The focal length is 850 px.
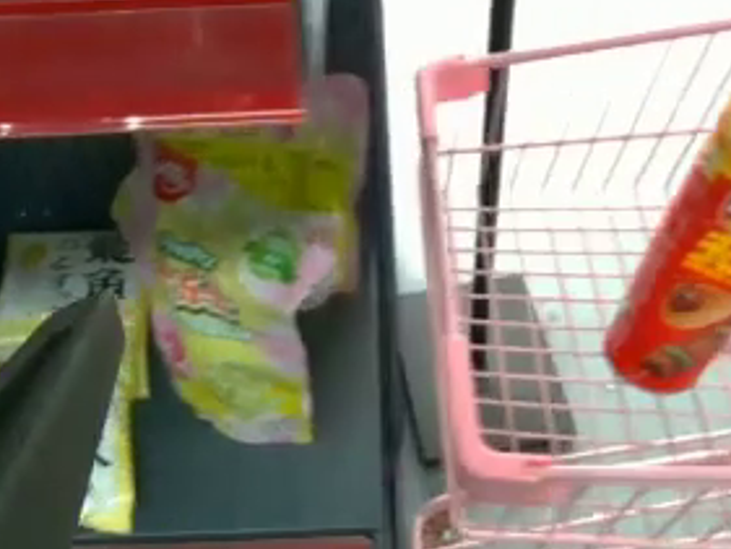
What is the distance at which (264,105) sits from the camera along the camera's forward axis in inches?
9.84

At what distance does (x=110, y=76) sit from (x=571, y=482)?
24.2 cm

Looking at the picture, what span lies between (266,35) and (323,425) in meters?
0.415

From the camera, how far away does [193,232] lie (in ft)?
1.738

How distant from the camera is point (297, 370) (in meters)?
0.540

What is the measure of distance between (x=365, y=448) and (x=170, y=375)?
0.162 metres

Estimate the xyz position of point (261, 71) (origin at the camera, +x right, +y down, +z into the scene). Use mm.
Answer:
(-29, -56, 246)

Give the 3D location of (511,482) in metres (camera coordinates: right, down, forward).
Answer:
(0.063, 0.090, 0.360)

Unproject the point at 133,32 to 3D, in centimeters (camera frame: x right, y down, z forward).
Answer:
(-6.3, -6.6, 24.2)

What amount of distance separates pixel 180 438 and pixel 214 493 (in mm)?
53

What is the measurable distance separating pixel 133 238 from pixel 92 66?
32.8 centimetres

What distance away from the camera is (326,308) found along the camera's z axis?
2.318 ft

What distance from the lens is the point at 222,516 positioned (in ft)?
1.884

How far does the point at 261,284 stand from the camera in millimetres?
496

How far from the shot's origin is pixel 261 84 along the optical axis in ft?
0.811

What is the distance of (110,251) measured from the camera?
2.302ft

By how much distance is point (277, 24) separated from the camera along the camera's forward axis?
0.240 metres

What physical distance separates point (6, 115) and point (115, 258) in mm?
459
